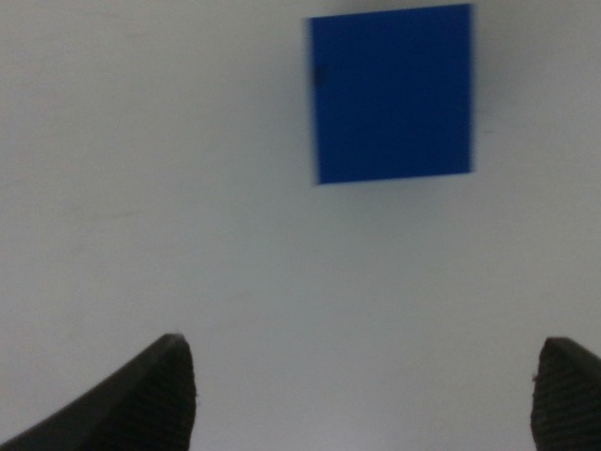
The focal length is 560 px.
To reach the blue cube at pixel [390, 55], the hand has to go right.
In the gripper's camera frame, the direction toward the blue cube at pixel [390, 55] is up.
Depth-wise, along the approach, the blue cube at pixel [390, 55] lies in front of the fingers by 7.3 centimetres.
